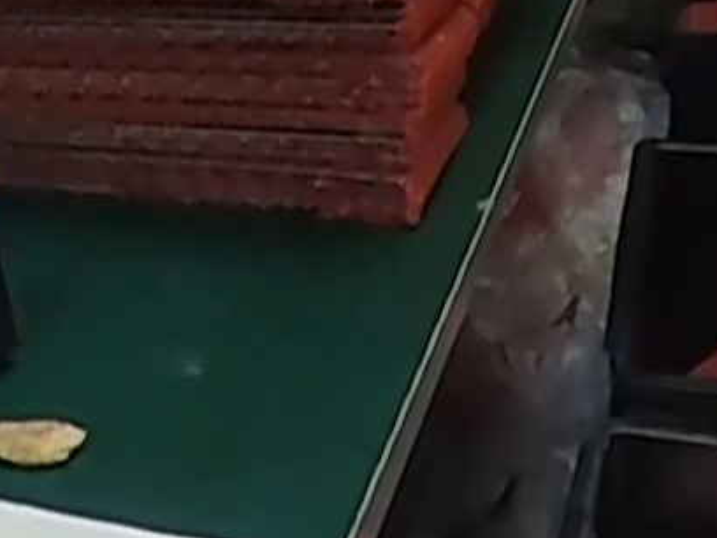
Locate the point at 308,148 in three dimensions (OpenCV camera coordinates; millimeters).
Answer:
(-22, -53, 592)

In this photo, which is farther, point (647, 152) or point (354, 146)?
point (647, 152)

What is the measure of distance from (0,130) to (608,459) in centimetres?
43.3

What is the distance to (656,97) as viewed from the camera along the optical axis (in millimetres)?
1766

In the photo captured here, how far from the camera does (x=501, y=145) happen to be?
62.4 centimetres

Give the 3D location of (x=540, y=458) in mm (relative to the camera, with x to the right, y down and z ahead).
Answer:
(201, 209, 1494)

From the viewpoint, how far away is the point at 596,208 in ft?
5.269

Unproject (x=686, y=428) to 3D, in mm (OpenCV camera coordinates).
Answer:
(207, 100, 857)

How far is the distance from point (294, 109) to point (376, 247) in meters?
0.071

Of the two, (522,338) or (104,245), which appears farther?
(522,338)

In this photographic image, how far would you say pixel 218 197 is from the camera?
0.612m

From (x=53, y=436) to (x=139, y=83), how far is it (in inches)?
8.37

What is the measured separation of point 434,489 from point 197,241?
32.91 inches

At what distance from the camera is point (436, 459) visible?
1396 mm

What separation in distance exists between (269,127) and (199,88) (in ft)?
0.121

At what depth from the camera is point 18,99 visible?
2.058 ft

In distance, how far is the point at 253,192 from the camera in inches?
23.89

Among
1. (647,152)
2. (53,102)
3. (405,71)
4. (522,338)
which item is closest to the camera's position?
(405,71)

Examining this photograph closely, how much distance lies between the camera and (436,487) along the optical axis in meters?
1.407

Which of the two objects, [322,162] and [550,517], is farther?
[550,517]

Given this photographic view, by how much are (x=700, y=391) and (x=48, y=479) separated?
552 millimetres

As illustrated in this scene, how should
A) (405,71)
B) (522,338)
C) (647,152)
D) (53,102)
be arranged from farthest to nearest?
1. (522,338)
2. (647,152)
3. (53,102)
4. (405,71)

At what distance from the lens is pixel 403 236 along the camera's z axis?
59.3 cm
